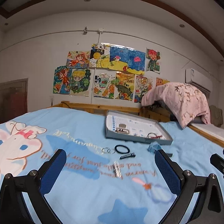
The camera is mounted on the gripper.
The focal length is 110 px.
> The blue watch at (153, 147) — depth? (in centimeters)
40.8 centimeters
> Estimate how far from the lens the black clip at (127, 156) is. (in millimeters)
337 millimeters
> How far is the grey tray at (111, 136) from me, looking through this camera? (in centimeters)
44.4 centimeters
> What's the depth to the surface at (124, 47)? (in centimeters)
127.7 centimeters
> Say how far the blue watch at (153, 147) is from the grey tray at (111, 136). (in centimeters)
19.2 centimeters
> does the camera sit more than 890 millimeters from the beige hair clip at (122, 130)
nope
